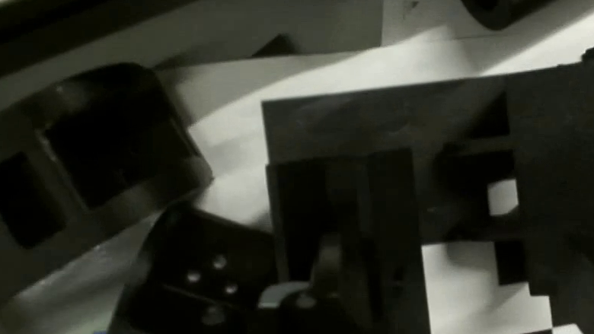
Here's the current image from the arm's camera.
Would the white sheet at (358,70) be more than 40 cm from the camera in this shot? nope
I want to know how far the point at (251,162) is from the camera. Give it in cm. 21.1
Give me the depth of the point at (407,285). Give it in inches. 6.5
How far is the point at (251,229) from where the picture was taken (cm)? 20.9
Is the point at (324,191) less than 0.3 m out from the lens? yep
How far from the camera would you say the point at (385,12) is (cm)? 21.3
